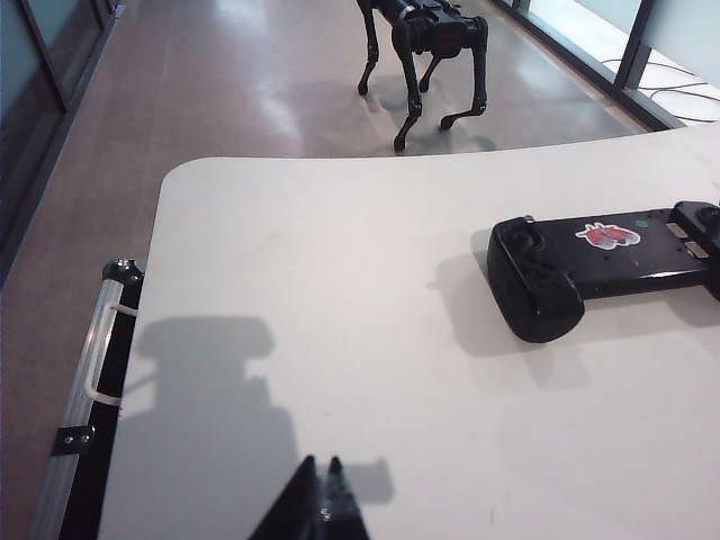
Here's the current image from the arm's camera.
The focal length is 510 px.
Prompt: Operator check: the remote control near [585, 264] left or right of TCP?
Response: Right.

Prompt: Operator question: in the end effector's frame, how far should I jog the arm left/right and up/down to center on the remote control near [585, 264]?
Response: Right: 17.3 centimeters; down: 10.8 centimeters.

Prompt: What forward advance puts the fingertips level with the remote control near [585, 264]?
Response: ~28.5 centimeters.

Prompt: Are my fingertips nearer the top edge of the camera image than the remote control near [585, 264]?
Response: No.

